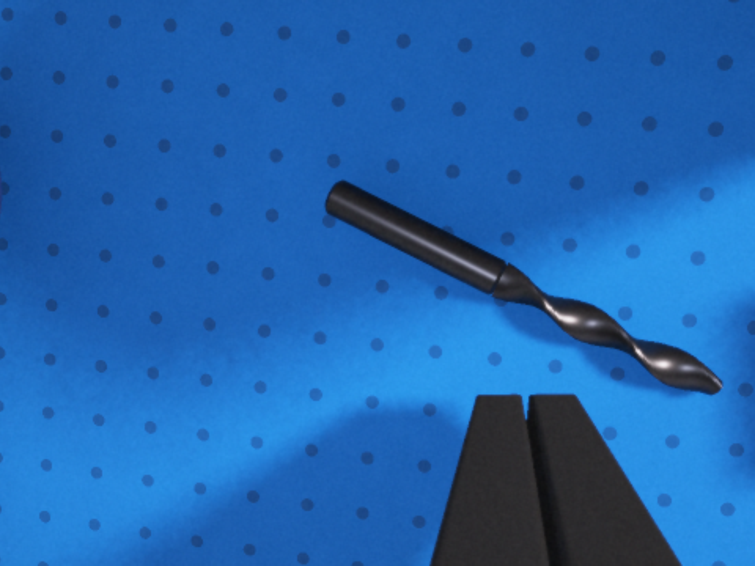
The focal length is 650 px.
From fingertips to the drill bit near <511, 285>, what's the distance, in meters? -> 0.019 meters
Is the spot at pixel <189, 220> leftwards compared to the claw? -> yep
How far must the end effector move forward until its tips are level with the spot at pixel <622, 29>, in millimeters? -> 37 millimeters
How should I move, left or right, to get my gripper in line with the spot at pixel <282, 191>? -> left
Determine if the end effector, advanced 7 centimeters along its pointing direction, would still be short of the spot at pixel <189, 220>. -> nope
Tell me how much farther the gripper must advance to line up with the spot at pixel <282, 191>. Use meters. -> 0.030 meters
